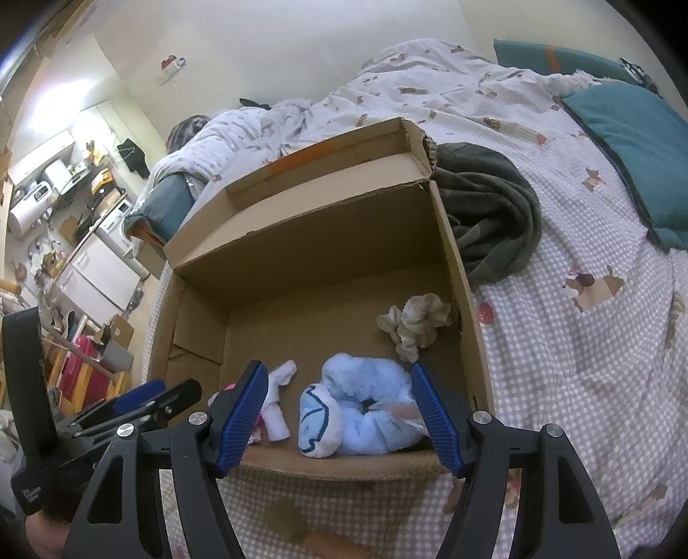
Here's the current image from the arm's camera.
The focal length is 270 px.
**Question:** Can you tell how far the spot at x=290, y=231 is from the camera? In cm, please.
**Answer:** Looks like 21.9 cm.

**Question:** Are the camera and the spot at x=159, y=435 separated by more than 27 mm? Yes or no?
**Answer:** Yes

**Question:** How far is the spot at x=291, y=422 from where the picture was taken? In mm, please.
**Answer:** It's roughly 234 mm from the lens.

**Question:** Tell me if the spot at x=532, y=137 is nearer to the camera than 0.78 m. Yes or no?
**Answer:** Yes

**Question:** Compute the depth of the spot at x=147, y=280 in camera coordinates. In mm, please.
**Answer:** I'd say 2259 mm.

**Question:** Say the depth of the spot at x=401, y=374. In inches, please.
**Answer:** It's 7.9 in away.

